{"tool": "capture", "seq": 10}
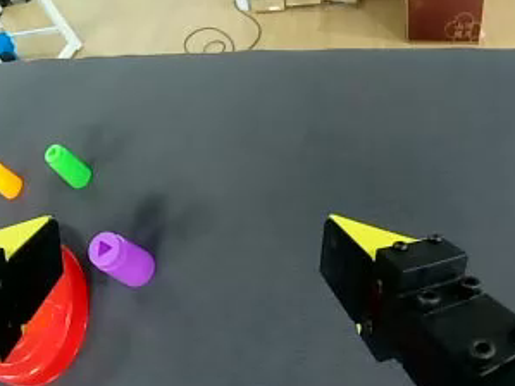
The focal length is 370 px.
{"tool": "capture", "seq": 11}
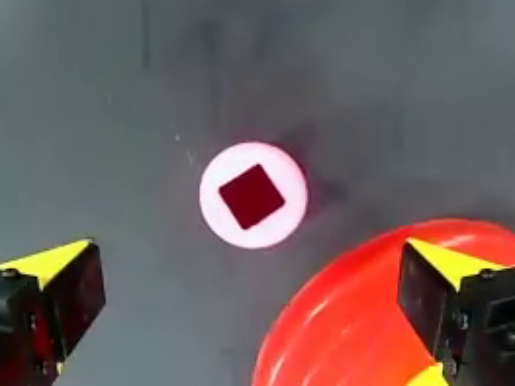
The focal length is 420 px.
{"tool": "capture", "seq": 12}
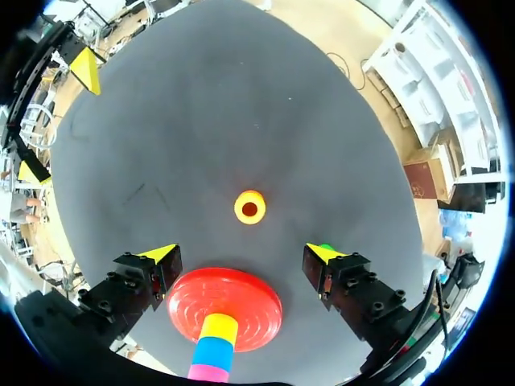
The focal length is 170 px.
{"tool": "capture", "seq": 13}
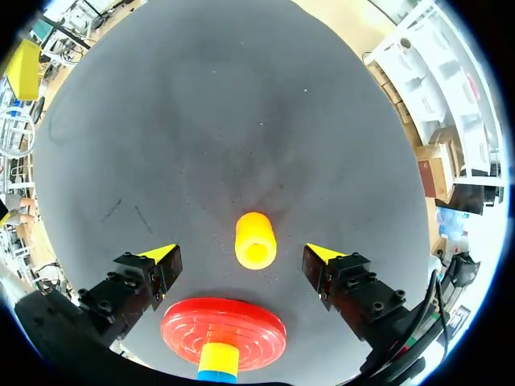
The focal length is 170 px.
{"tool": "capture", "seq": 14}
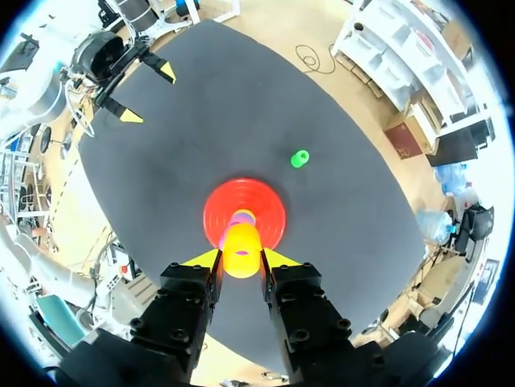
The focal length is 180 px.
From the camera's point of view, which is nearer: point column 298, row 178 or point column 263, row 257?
Point column 263, row 257

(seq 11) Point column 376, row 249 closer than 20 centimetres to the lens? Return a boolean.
True

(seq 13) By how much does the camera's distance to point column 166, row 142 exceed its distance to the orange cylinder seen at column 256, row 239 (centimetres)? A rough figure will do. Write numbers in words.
Five centimetres

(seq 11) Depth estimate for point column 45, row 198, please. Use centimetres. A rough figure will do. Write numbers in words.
Nineteen centimetres

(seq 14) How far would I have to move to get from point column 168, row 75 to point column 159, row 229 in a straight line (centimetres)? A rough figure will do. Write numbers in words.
Thirty-four centimetres

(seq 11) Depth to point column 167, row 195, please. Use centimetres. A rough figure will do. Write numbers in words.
Nineteen centimetres

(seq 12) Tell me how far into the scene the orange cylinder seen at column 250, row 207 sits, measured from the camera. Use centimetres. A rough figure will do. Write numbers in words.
Fifteen centimetres

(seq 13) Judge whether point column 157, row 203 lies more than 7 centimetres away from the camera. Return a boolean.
True

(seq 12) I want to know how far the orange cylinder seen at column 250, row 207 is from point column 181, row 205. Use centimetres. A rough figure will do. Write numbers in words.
Ten centimetres

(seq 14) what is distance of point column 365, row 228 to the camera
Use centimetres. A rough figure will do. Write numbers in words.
Thirty-seven centimetres

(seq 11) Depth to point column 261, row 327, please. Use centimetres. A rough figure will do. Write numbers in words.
Nineteen centimetres

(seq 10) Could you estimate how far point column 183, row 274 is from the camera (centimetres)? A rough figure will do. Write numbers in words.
Thirty-one centimetres

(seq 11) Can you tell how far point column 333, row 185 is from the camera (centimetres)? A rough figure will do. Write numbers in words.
Eighteen centimetres

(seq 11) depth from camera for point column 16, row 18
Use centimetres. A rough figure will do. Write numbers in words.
Eighteen centimetres

